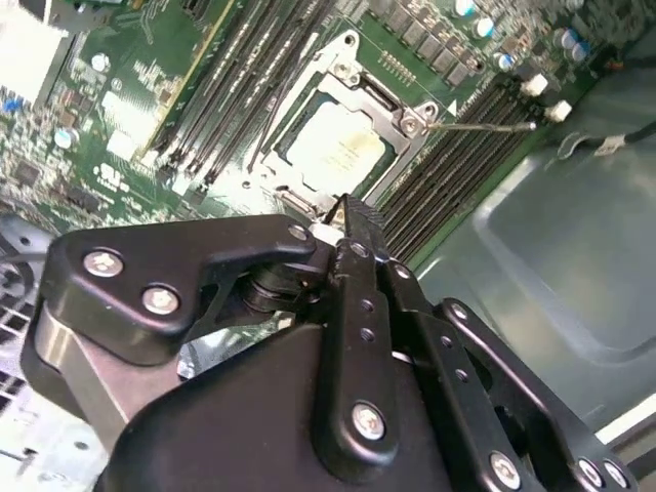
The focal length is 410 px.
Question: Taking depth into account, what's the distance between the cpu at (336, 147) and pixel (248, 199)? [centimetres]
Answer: The distance is about 6.1cm.

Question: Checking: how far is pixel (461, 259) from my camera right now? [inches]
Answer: Around 9.4in.

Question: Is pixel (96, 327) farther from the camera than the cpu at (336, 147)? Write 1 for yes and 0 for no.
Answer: 0

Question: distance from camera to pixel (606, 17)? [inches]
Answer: Close to 8.1in.

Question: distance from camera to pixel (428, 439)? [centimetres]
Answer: Close to 7.5cm.

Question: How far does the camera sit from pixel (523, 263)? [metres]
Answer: Depth: 0.199m.

